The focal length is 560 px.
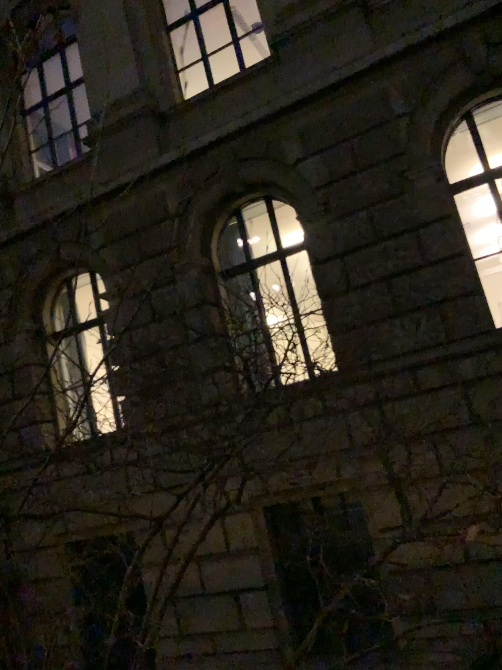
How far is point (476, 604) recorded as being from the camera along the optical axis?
1923mm

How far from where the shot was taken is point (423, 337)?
154 centimetres

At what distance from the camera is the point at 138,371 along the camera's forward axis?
1201mm

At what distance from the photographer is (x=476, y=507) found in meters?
1.21

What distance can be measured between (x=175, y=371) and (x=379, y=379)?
1.45ft

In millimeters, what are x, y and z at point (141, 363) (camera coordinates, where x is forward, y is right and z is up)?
(1208, -234, -78)

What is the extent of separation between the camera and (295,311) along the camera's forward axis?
1124 mm

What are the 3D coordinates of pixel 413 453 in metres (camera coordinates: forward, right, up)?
(1.59, 0.46, -0.35)

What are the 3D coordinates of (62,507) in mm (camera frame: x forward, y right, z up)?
(1359, -454, -436)

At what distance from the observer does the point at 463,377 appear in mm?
1426

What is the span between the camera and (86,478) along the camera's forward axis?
1237 millimetres

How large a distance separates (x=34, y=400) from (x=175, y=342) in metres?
0.32

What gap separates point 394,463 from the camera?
5.22ft

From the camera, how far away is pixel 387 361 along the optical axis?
1.31 meters
